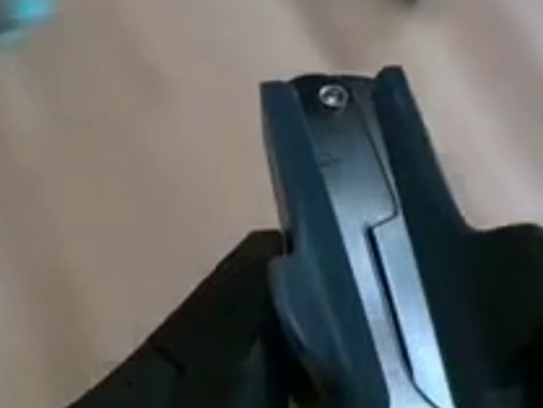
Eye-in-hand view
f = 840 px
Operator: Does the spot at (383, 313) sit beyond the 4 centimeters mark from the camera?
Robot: Yes.
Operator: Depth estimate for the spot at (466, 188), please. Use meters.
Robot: Close to 0.227 meters.
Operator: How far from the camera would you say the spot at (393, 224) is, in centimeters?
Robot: Roughly 9.5 centimeters.
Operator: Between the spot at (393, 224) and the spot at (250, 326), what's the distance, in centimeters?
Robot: Roughly 2.3 centimeters.
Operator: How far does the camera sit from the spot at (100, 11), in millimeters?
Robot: Its depth is about 201 millimeters.
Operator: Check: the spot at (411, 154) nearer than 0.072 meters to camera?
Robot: No.
